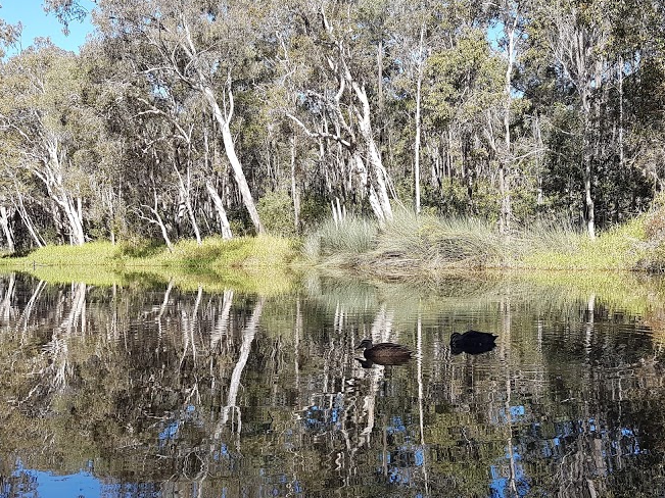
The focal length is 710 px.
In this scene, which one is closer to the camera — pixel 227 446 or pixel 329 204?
pixel 227 446

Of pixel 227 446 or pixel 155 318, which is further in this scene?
pixel 155 318

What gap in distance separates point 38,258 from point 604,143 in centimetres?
3482

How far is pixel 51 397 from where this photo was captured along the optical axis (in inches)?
321

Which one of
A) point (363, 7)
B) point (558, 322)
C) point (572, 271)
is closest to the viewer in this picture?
point (558, 322)

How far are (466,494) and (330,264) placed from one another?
2588cm

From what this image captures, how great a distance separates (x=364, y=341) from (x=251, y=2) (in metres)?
27.3

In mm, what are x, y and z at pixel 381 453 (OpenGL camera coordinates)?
(405, -1691, -5782)

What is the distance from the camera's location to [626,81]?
84.6 feet

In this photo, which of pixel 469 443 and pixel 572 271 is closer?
pixel 469 443

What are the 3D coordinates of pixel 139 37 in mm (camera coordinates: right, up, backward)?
(-8954, 9854, -35178)

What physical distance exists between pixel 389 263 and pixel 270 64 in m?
14.8

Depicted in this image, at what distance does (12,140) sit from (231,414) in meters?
42.4

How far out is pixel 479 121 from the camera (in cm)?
3346

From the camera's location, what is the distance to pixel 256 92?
39016 mm

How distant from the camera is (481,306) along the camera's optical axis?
15.0m

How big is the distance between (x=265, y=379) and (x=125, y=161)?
113 feet

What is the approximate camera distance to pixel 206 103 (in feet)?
125

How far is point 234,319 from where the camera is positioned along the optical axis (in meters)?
14.9

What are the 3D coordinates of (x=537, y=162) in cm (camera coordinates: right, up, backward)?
(899, 377, -3099)

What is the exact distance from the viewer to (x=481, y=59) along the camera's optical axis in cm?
2885

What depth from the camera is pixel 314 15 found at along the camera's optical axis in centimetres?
3168

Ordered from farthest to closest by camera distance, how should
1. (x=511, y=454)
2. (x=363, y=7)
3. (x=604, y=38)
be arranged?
1. (x=363, y=7)
2. (x=604, y=38)
3. (x=511, y=454)
